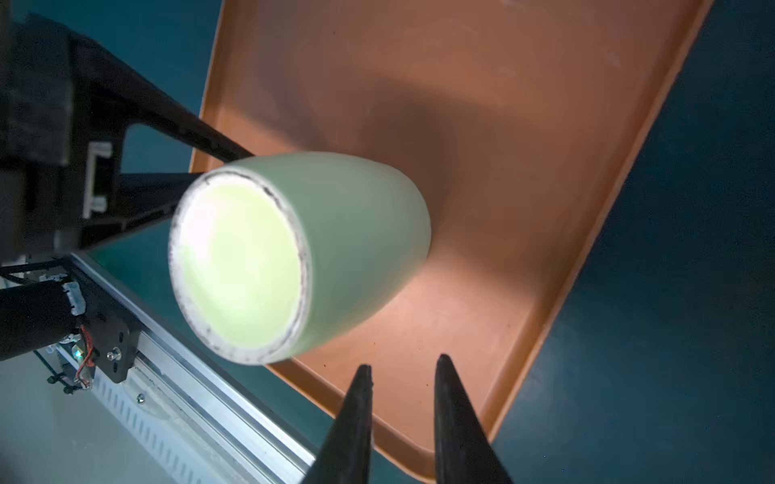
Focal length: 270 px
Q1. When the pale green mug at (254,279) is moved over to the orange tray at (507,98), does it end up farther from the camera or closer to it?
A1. Farther.

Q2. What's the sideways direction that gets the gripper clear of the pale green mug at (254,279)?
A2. Right.

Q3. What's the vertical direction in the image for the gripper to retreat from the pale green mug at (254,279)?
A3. Down.

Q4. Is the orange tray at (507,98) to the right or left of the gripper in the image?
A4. Right.

